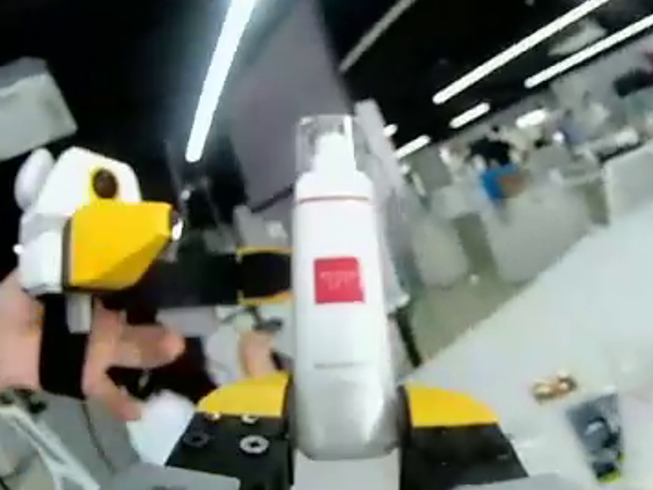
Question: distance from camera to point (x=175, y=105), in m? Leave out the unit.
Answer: 3.490

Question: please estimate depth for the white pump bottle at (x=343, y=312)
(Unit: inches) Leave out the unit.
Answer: 4.3

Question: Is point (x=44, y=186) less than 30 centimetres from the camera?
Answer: Yes.

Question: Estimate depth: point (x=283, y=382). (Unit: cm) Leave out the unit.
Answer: 10.1

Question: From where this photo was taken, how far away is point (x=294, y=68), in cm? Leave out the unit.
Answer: 74.6

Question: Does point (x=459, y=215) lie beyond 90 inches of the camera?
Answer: Yes.

